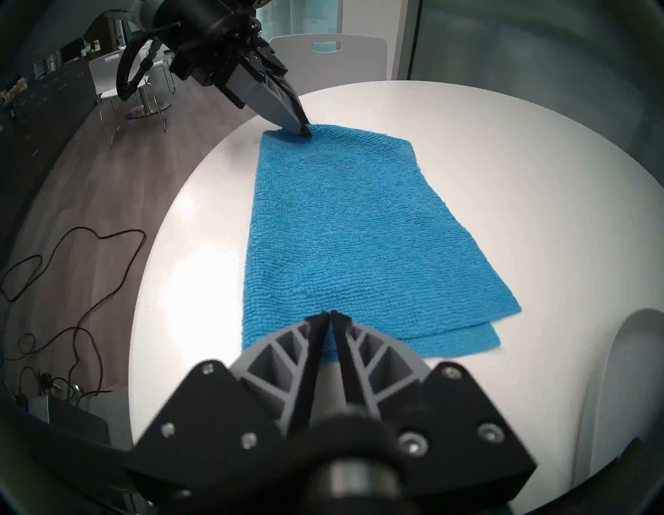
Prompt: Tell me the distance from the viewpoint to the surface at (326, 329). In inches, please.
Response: ~4.5 in.

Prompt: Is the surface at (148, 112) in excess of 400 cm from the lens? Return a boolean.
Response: False

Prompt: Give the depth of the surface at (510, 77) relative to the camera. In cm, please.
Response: ~69.7 cm.

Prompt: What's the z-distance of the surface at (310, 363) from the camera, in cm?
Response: ~8.5 cm.

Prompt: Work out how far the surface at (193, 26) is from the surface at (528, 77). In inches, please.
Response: ~37.5 in.

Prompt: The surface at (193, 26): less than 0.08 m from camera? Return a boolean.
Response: False

